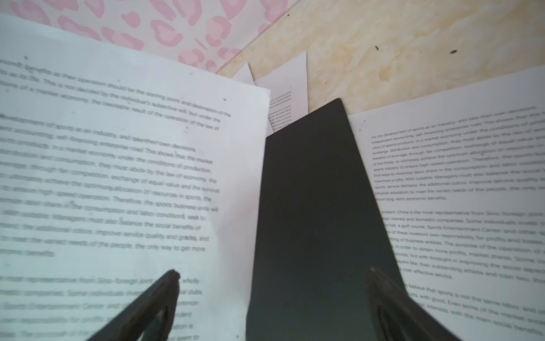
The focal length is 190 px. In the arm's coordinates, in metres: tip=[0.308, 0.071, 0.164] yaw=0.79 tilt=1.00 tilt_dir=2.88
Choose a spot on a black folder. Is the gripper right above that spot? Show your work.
Black folder: pixel (322, 238)
Going straight down, the gripper lands at: (353, 261)
Gap right in the picture ≈ -0.033 m
Gap up in the picture ≈ 0.023 m
Picture right, in the arm's axes = (cos(yaw), sin(yaw)) = (cos(0.79), sin(0.79)) = (0.704, 0.710)
Picture up, in the arm's axes = (-sin(yaw), cos(yaw)) = (-0.710, 0.704)
Move = gap right * picture right + gap up * picture up = -0.033 * (0.704, 0.710) + 0.023 * (-0.710, 0.704) = (-0.040, -0.007) m
Target = tip + move = (0.308, 0.071) + (-0.040, -0.007) = (0.268, 0.064) m
Length of the move = sqrt((-0.040)^2 + (-0.007)^2) = 0.041 m
Lined up (within 0.02 m)? 0.041 >= 0.02, so no
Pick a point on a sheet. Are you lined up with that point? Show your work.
Sheet: pixel (133, 142)
Going straight down, the gripper lands at: (353, 261)
Gap right in the picture ≈ -0.068 m
Gap up in the picture ≈ 0.072 m
Picture right, in the arm's axes = (cos(yaw), sin(yaw)) = (cos(0.79), sin(0.79)) = (0.704, 0.710)
Picture up, in the arm's axes = (-sin(yaw), cos(yaw)) = (-0.710, 0.704)
Move = gap right * picture right + gap up * picture up = -0.068 * (0.704, 0.710) + 0.072 * (-0.710, 0.704) = (-0.099, 0.002) m
Target = tip + move = (0.308, 0.071) + (-0.099, 0.002) = (0.209, 0.073) m
Length of the move = sqrt((-0.099)^2 + 0.002^2) = 0.099 m
Lined up (within 0.02 m)? 0.099 >= 0.02, so no
